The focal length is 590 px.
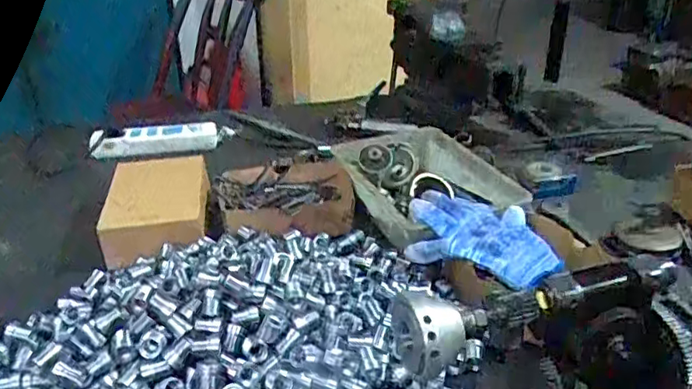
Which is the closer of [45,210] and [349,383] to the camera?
[349,383]

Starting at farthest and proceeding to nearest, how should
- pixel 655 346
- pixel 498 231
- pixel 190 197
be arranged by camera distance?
pixel 190 197 → pixel 498 231 → pixel 655 346

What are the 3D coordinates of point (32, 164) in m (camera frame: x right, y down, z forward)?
(-0.491, -0.047, 0.922)

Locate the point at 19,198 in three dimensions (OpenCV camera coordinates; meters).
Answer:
(-0.501, 0.005, 0.907)

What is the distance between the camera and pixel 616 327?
39.1cm

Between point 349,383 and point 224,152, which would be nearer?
point 349,383

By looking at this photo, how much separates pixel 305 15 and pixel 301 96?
358 mm

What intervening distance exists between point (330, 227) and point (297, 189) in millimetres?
89

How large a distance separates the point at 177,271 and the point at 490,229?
1.112 ft

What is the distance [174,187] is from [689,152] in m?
0.913

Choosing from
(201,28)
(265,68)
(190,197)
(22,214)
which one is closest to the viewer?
(190,197)

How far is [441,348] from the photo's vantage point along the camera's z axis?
0.338 m

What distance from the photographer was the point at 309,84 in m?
2.309

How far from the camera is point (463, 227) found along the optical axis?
64.9 cm

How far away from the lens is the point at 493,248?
0.640 meters

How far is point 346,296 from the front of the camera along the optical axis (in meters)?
0.567

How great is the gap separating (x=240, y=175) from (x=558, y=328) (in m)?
0.524

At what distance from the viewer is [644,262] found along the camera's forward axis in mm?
722

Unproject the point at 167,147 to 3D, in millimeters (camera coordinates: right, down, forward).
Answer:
(-307, -81, 1015)

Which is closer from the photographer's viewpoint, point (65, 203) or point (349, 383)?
point (349, 383)

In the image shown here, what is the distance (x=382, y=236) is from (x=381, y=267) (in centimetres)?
14.6

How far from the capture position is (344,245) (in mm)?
696

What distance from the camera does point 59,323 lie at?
1.876 ft
